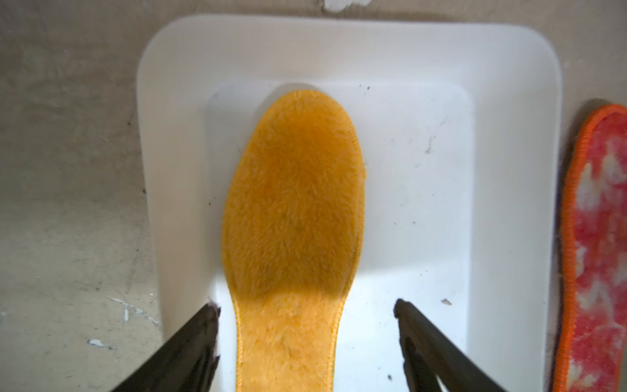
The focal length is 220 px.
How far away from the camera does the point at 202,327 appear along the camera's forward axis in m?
0.08

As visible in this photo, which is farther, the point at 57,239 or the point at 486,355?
the point at 486,355

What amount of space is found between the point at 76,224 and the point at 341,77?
0.542 ft

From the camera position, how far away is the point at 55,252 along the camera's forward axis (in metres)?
0.12

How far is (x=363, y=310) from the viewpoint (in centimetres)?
14.2

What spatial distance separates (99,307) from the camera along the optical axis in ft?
0.41

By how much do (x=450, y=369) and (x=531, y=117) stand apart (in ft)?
0.40

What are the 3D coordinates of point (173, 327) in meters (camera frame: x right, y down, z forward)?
(-0.064, 0.058, 0.101)

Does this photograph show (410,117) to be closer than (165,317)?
No

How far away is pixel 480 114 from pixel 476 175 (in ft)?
0.12

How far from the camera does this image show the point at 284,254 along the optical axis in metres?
0.12

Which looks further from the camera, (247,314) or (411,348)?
(247,314)

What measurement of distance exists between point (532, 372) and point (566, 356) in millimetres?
82

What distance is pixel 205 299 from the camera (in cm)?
12.4

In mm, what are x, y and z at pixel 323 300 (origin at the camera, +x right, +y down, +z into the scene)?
(7, 57, 125)

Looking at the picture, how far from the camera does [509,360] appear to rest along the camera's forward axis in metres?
0.13

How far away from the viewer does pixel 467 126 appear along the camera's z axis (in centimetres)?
14.0
